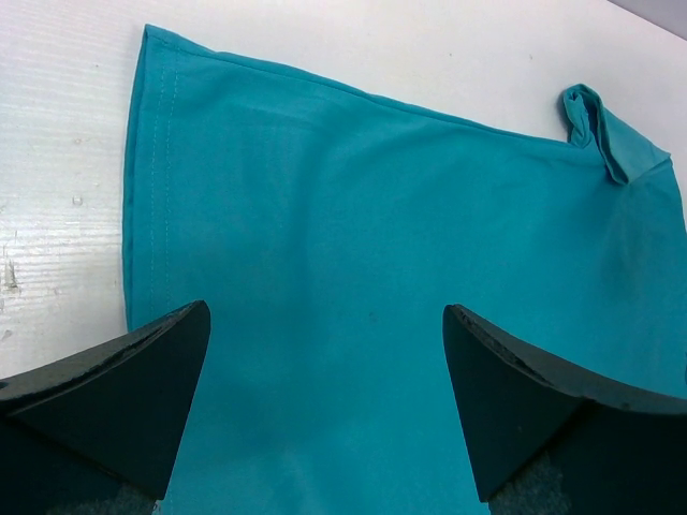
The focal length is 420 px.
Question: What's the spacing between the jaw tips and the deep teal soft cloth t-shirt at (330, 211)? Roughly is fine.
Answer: 0.13 m

